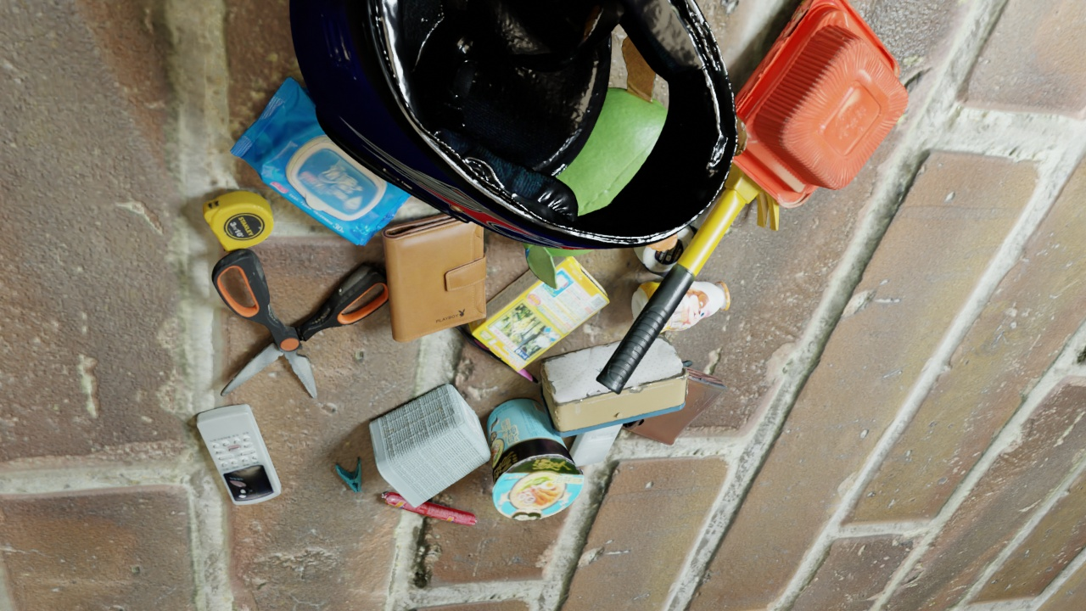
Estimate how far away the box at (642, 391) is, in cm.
94.0
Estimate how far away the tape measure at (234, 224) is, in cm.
72.3
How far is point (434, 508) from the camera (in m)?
1.037
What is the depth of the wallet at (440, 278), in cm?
80.2
